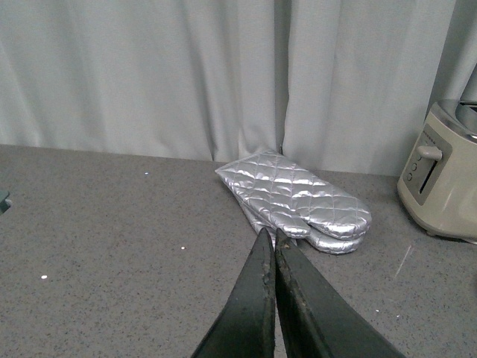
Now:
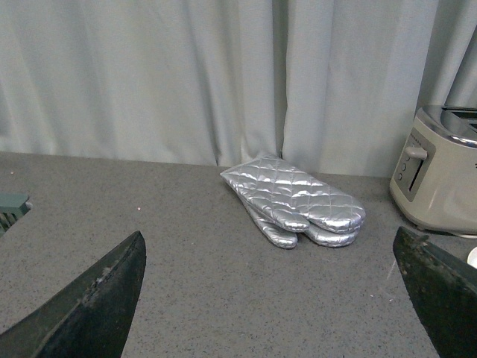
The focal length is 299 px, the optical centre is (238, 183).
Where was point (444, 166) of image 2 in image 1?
[461, 168]
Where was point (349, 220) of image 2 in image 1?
[353, 225]
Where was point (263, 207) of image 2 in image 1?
[260, 209]
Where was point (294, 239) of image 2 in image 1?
hidden
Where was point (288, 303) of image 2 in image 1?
hidden
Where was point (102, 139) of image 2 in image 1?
[90, 131]
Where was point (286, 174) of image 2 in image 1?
[286, 172]
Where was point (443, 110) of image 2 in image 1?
[460, 104]
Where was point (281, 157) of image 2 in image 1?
[281, 153]
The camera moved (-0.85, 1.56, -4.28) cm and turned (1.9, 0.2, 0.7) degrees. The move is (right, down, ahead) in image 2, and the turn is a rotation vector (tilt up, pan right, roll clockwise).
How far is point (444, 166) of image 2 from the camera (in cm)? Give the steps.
In image 1: (461, 168)
Lens distortion: small
With the camera's turn undone = (461, 168) rotated by (-1.9, -0.2, -0.7) degrees = (459, 175)
Parallax in x = 459 - 444 = 15 px
Pixels from centre = 459 - 238 = 221 px
Depth = (focal length * move right - pixels from centre * move ahead) / parallax = (299 * (-0.85) - 221 * (-4.28)) / 15 = (-254.15 - (-945.88)) / 15 = 691.73 / 15 = 46.1 cm
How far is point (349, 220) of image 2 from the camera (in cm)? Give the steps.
In image 1: (353, 225)
Lens distortion: small
With the camera's turn undone = (353, 225) rotated by (-1.9, -0.2, -0.7) degrees = (353, 234)
Parallax in y = 234 - 220 = 14 px
Pixels from centre = 234 - 183 = 51 px
Depth = (focal length * move down - pixels from centre * move ahead) / parallax = (299 * 1.56 - 51 * (-4.28)) / 14 = (466.44 - (-218.28)) / 14 = 684.72 / 14 = 48.9 cm
